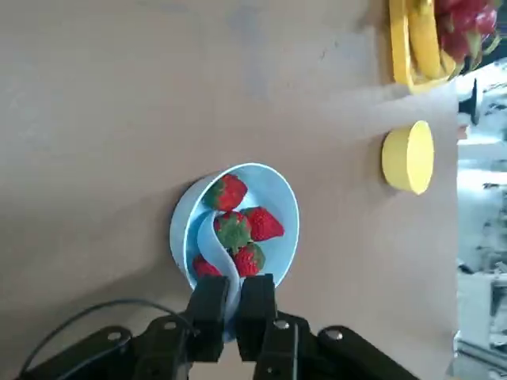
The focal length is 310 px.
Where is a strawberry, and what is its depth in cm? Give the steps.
Pixel: (266, 227)
Endpoints: (257, 207), (269, 238)
Size in the image = sqrt((269 - 257)^2 + (238 - 207)^2) = 33 px
True size ≈ 3.0 cm
Depth = focal length * true size / size in the image = 310 * 3.0 / 33 = 28.2 cm
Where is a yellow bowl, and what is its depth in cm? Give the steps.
Pixel: (407, 150)
Endpoints: (407, 127), (407, 190)
Size in the image = 190 - 127 = 63 px
True size ≈ 9.7 cm
Depth = focal length * true size / size in the image = 310 * 9.7 / 63 = 47.7 cm
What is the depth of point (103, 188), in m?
0.21
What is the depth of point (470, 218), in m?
4.13
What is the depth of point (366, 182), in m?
0.47
